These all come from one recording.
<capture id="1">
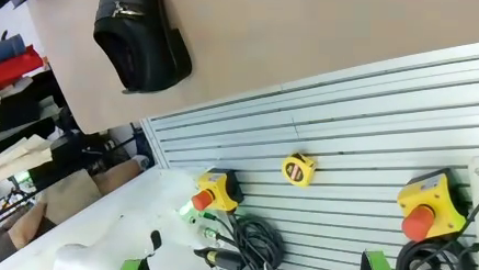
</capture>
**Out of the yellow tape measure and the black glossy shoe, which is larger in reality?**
black glossy shoe

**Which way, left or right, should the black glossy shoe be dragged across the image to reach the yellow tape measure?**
right

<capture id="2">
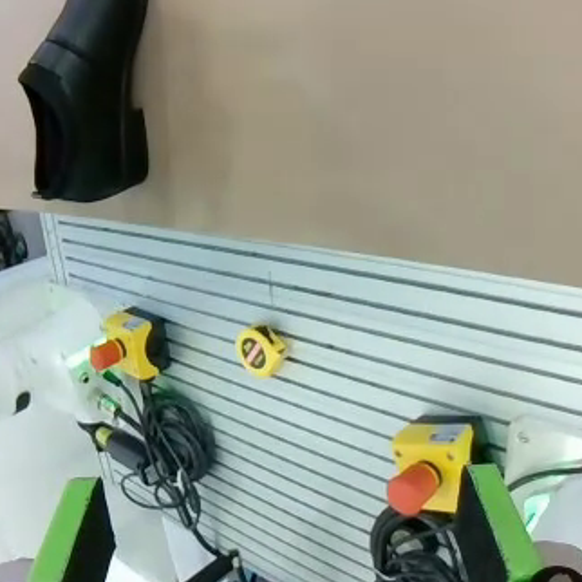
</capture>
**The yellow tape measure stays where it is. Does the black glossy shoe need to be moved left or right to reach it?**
right

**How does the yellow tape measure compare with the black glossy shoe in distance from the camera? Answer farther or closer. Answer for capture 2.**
farther

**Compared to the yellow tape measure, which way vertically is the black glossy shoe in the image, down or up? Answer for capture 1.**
up

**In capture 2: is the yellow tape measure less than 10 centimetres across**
yep

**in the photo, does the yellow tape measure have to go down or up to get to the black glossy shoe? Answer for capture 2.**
up

